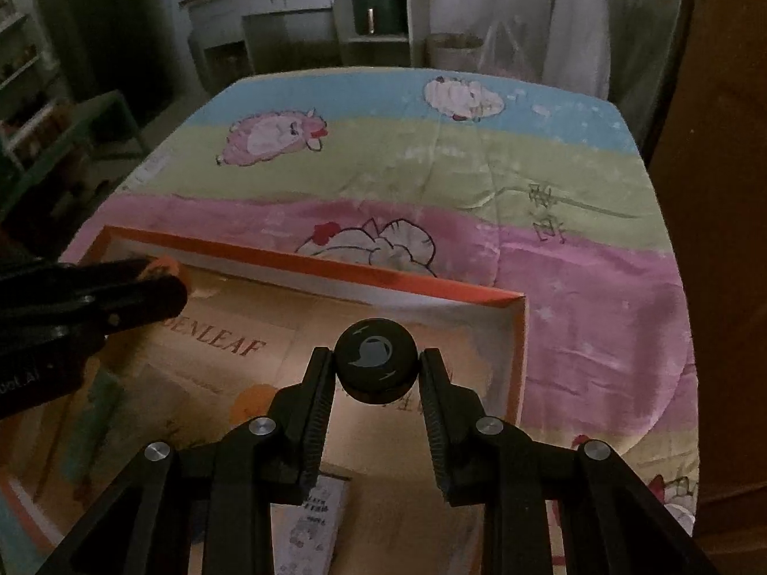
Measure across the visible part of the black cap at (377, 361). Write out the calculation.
Real size ≈ 3.1 cm
Edge pixels: (370, 319), (384, 403)
Size in the image = sqrt((384 - 370)^2 + (403 - 319)^2) = 85 px
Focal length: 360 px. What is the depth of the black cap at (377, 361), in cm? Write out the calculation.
Depth = focal length * real size / size in the image = 360 * 3.1 / 85 = 13.1 cm
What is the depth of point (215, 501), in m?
0.053
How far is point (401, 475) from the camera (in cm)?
13.5
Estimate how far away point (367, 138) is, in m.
0.302
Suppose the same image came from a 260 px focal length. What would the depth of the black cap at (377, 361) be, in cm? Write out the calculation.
Depth = focal length * real size / size in the image = 260 * 3.1 / 85 = 9.5 cm
